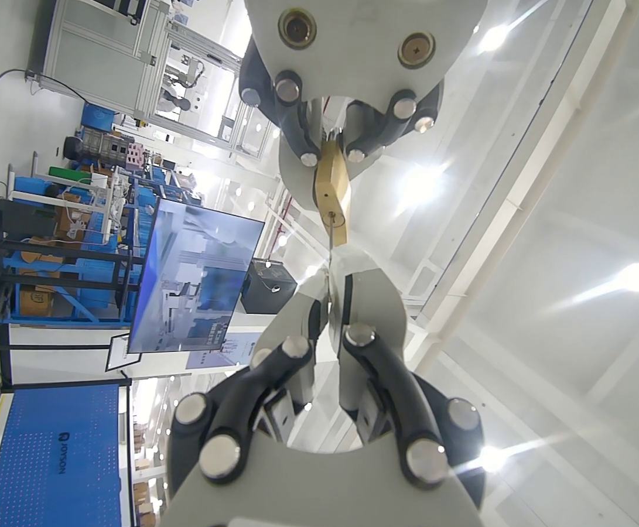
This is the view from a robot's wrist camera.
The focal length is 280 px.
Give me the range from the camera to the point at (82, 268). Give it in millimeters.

Looks like 2151 mm.

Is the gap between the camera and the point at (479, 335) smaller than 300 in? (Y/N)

Y.

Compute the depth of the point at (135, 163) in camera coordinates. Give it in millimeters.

The depth is 4214 mm.

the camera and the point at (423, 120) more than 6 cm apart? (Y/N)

Y.

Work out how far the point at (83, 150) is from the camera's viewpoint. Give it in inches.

Roughly 147.6 in from the viewpoint.

